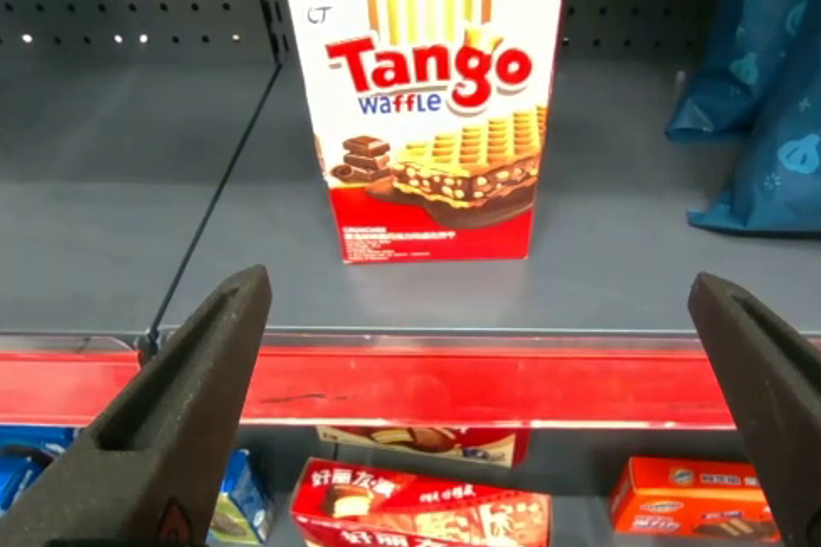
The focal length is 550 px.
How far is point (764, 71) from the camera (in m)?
0.309
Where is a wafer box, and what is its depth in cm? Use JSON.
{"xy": [677, 497], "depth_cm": 50.8}
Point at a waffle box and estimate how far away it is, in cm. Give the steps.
Pixel: (426, 69)
Edges: (315, 131), (545, 131)
Apparent span = 545 - 315 = 230 px
Real span ≈ 9.3 cm
Depth = focal length × real span / apparent span = 550 × 9.3 / 230 = 22.2 cm
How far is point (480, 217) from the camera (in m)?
0.258
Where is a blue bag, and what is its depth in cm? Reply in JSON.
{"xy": [756, 53], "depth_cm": 31.0}
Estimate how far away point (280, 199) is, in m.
0.316
